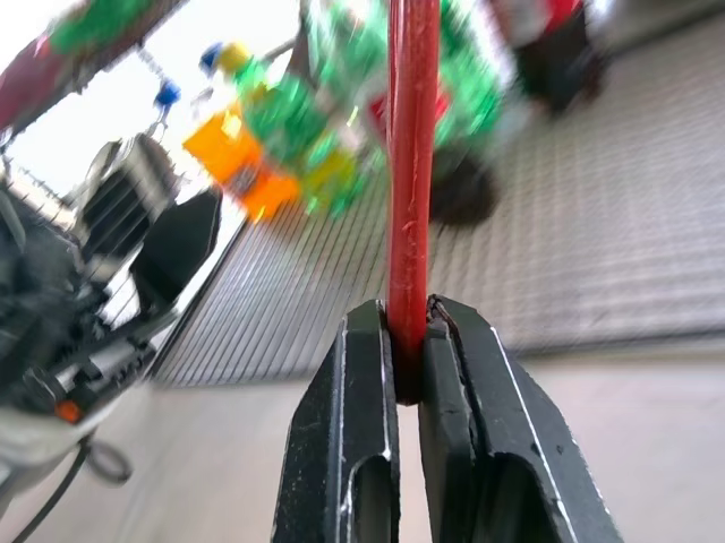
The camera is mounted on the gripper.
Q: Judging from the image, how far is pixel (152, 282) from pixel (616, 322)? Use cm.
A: Approximately 20.9 cm
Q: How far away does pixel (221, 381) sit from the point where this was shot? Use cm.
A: Approximately 34.2 cm
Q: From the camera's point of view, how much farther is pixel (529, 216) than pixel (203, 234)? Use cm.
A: Approximately 9.2 cm
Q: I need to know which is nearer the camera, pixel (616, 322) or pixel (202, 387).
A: Pixel (616, 322)
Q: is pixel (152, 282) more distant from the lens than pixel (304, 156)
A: No
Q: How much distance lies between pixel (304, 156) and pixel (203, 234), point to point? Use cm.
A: Approximately 20.3 cm
